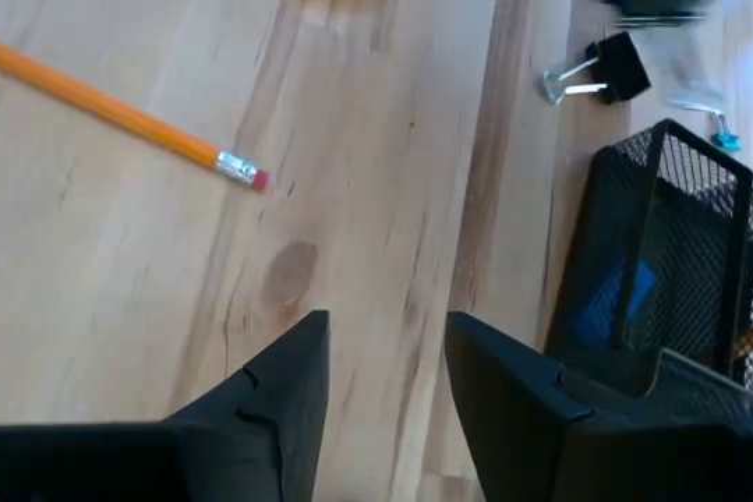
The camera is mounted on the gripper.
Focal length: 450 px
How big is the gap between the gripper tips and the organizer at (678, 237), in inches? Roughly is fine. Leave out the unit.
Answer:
7
